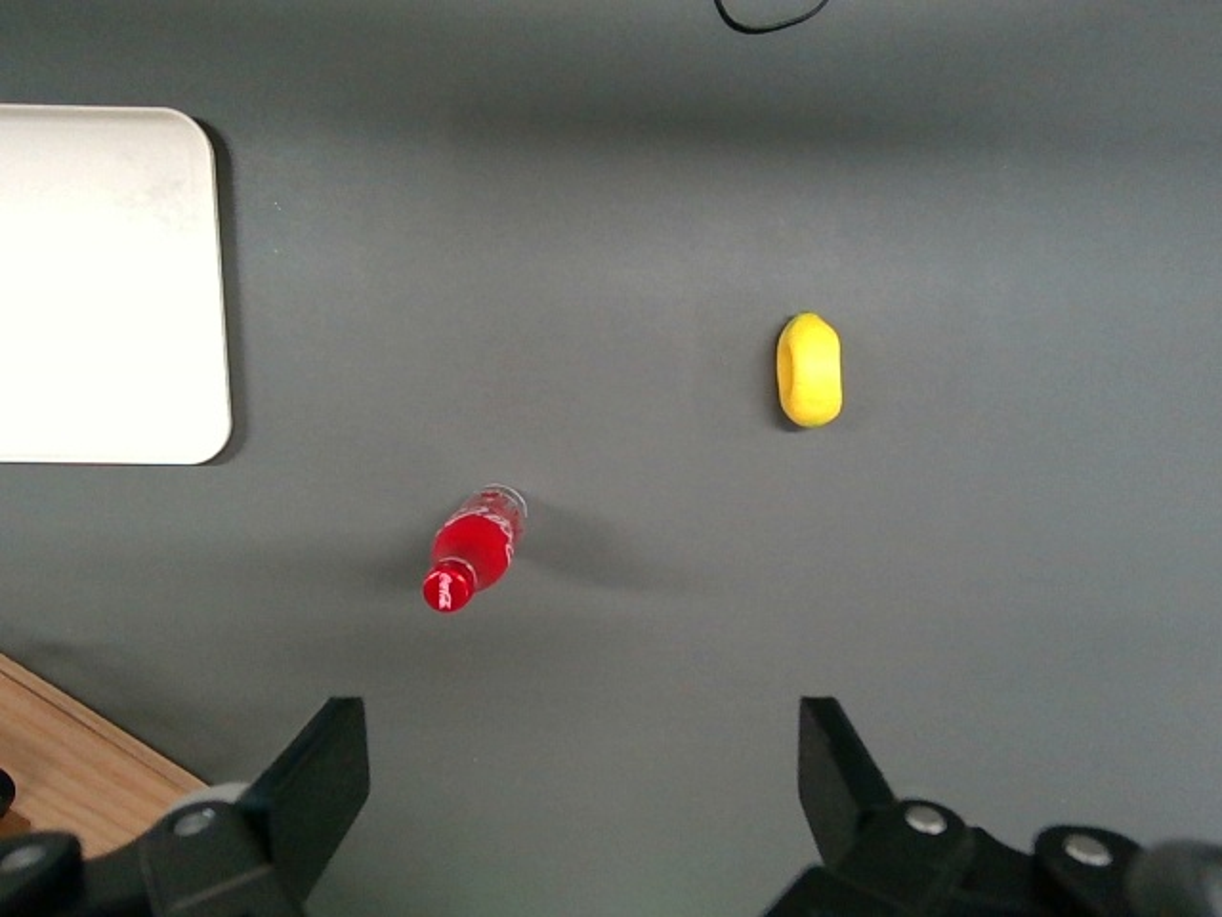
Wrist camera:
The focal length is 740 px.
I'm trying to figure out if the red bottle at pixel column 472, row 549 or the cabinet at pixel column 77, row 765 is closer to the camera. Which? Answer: the red bottle
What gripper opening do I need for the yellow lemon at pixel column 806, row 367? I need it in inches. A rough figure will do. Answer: about 2 inches
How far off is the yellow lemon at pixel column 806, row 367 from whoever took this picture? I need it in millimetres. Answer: about 538 millimetres
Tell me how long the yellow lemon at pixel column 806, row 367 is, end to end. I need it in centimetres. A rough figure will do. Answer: about 9 centimetres
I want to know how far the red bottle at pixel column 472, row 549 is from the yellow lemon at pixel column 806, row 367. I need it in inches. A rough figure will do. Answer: about 11 inches
